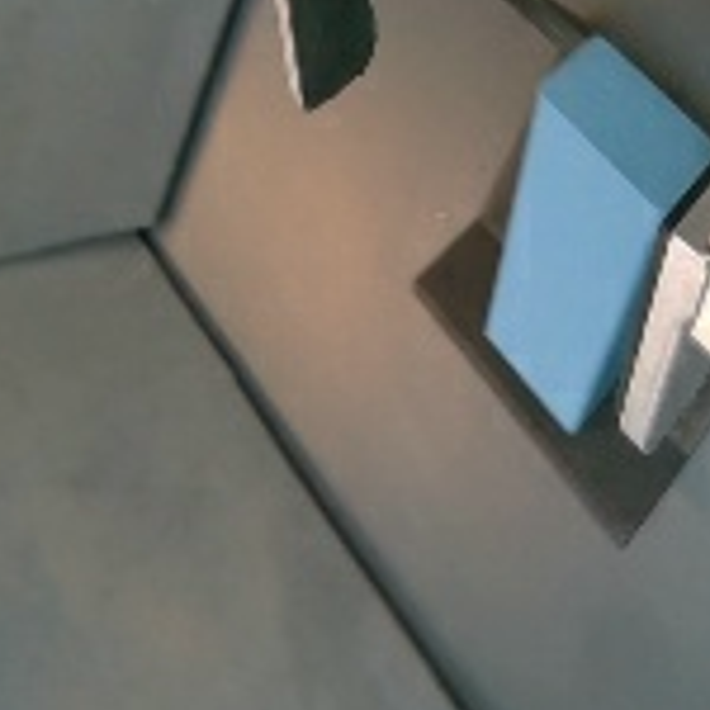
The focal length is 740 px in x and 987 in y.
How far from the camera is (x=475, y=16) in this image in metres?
0.33

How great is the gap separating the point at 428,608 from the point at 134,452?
0.17 meters

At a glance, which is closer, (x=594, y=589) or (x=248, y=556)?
(x=594, y=589)

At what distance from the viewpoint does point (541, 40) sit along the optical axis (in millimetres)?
310

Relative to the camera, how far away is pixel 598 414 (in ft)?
0.95

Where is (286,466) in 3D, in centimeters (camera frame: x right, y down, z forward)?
(-3.6, 4.6, 41.0)

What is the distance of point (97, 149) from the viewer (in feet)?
1.45

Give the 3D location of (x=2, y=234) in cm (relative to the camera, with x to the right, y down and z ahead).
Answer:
(-21.0, -5.4, 46.8)

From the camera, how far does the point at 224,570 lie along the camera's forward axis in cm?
39.3

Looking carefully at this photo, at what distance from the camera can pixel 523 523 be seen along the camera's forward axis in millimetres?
337

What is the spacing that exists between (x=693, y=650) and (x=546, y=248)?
0.489 ft

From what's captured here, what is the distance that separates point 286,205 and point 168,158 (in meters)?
0.09

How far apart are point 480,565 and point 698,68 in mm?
193

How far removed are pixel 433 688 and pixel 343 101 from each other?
0.22m

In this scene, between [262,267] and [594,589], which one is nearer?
[594,589]

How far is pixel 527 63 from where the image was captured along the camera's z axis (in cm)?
31.5

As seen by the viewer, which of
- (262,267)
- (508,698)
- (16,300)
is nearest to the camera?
(508,698)

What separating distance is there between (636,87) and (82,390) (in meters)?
0.33

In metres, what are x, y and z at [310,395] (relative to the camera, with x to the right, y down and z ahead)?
(-0.023, 0.016, 0.407)

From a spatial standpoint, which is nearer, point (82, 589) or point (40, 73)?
point (82, 589)

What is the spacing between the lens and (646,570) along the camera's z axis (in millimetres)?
303

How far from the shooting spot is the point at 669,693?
302mm

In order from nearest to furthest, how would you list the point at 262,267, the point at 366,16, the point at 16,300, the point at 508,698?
the point at 366,16, the point at 508,698, the point at 262,267, the point at 16,300
